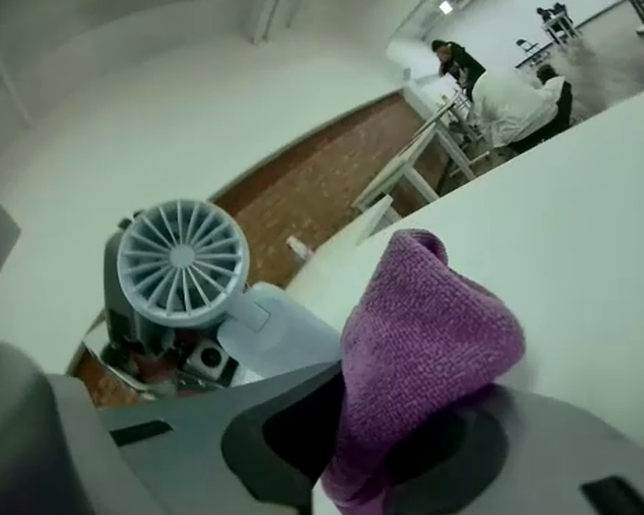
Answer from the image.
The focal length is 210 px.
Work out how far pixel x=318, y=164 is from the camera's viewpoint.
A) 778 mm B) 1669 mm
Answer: B)
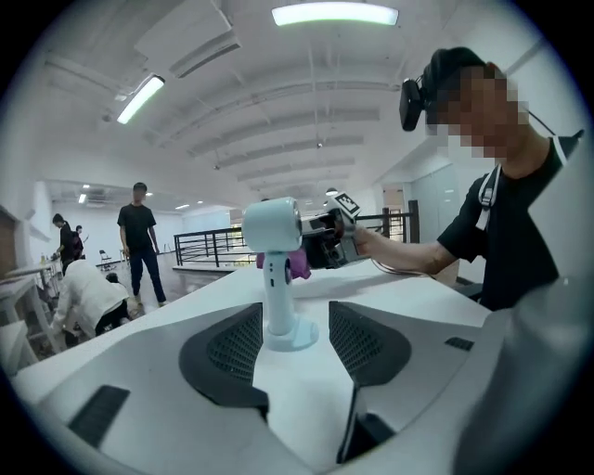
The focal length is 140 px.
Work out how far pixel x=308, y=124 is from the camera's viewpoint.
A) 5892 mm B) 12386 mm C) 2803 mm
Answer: C)
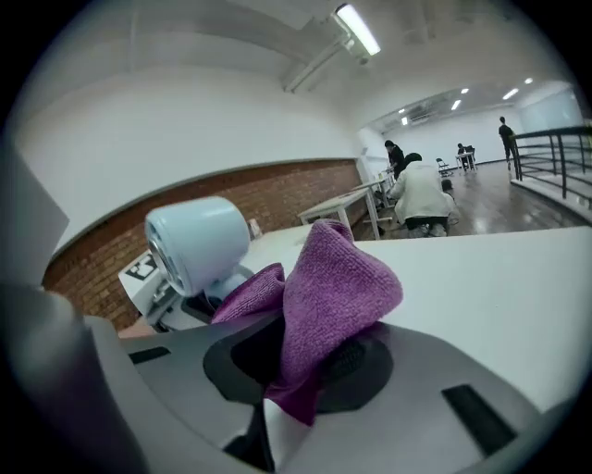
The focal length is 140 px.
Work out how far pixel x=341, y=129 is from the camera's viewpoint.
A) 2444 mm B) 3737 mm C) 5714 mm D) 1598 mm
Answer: A)
